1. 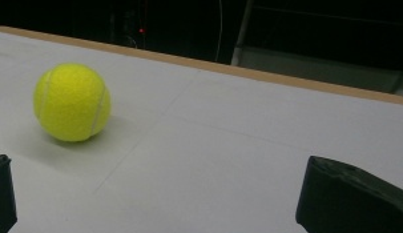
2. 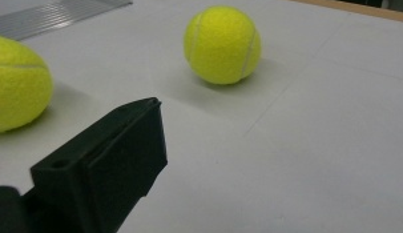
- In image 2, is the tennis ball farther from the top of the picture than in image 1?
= no
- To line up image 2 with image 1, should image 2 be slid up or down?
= down
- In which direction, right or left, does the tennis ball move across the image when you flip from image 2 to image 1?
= left
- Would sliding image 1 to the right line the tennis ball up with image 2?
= yes
